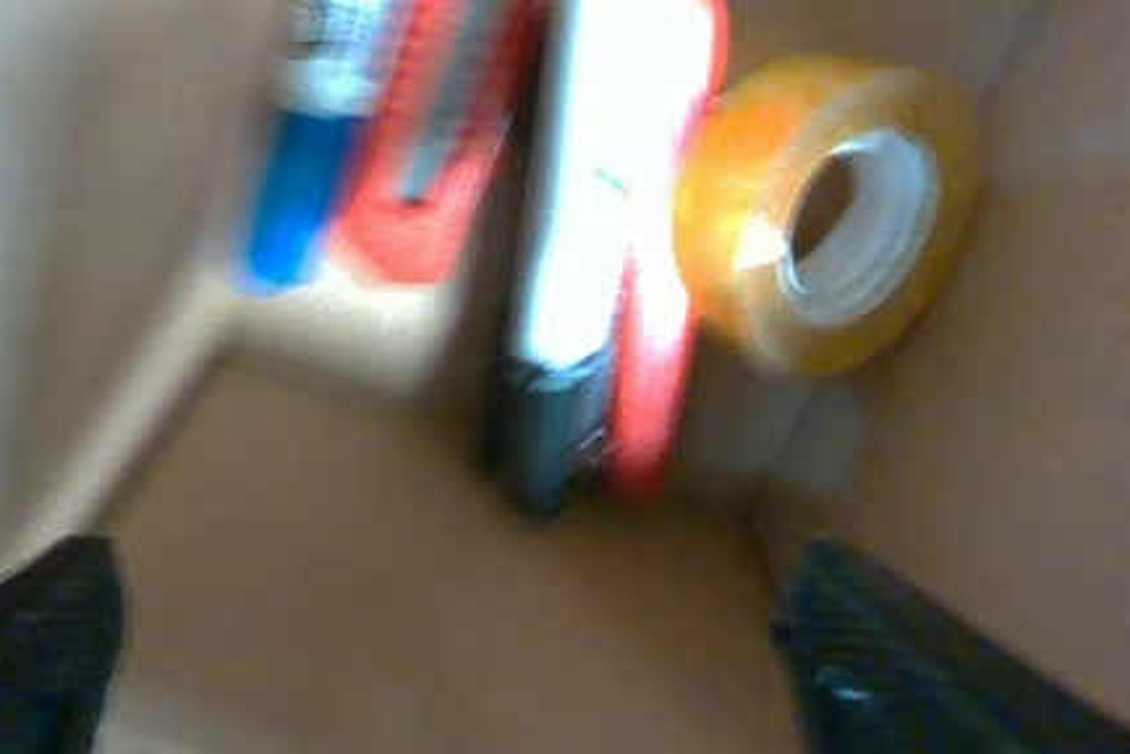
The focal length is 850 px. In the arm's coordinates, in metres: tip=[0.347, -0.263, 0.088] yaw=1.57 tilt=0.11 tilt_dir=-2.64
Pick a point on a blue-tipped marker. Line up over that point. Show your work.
Blue-tipped marker: pixel (296, 205)
Going straight down, the gripper lands at: (458, 296)
Gap right in the picture ≈ -0.030 m
Gap up in the picture ≈ 0.022 m
Picture right, in the arm's axes = (cos(yaw), sin(yaw)) = (cos(1.57), sin(1.57)) = (0.001, 1.000)
Picture up, in the arm's axes = (-sin(yaw), cos(yaw)) = (-1.000, 0.001)
Move = gap right * picture right + gap up * picture up = -0.030 * (0.001, 1.000) + 0.022 * (-1.000, 0.001) = (-0.022, -0.030) m
Goal = tip + move = (0.347, -0.263) + (-0.022, -0.030) = (0.325, -0.293) m
Length of the move = sqrt((-0.022)^2 + (-0.030)^2) = 0.037 m
Lined up already (within 0.02 m)? 0.037 >= 0.02, so no
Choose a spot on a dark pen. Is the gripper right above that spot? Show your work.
Dark pen: pixel (545, 401)
Going straight down, the gripper lands at: (458, 296)
Gap right in the picture ≈ 0.018 m
Gap up in the picture ≈ -0.011 m
Picture right, in the arm's axes = (cos(yaw), sin(yaw)) = (cos(1.57), sin(1.57)) = (0.001, 1.000)
Picture up, in the arm's axes = (-sin(yaw), cos(yaw)) = (-1.000, 0.001)
Move = gap right * picture right + gap up * picture up = 0.018 * (0.001, 1.000) + (-0.011) * (-1.000, 0.001) = (0.011, 0.018) m
Goal = tip + move = (0.347, -0.263) + (0.011, 0.018) = (0.358, -0.245) m
Length of the move = sqrt(0.011^2 + 0.018^2) = 0.021 m
Lined up (within 0.02 m)? 0.021 >= 0.02, so no
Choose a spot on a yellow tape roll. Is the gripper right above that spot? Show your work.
Yellow tape roll: pixel (827, 205)
Going straight down, the gripper lands at: (458, 296)
Gap right in the picture ≈ 0.073 m
Gap up in the picture ≈ 0.022 m
Picture right, in the arm's axes = (cos(yaw), sin(yaw)) = (cos(1.57), sin(1.57)) = (0.001, 1.000)
Picture up, in the arm's axes = (-sin(yaw), cos(yaw)) = (-1.000, 0.001)
Move = gap right * picture right + gap up * picture up = 0.073 * (0.001, 1.000) + 0.022 * (-1.000, 0.001) = (-0.022, 0.073) m
Goal = tip + move = (0.347, -0.263) + (-0.022, 0.073) = (0.325, -0.190) m
Length of the move = sqrt((-0.022)^2 + 0.073^2) = 0.076 m
Lined up (within 0.02 m)? 0.076 >= 0.02, so no
